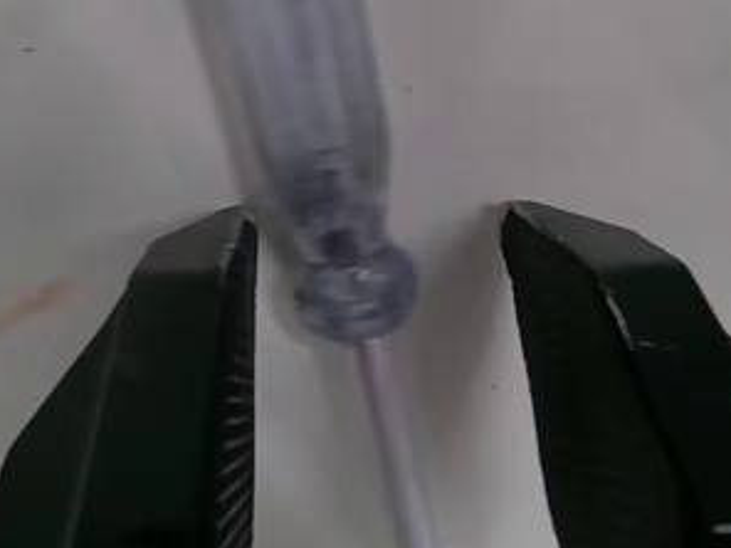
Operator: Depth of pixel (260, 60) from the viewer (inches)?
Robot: 3.4
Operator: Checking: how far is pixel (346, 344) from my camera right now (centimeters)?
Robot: 10.4
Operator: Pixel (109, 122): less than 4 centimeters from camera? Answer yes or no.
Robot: No.
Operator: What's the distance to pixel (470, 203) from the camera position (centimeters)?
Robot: 10.2
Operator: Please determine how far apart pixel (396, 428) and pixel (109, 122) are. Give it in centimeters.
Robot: 4.6
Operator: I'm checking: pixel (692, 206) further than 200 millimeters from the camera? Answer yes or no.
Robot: No.
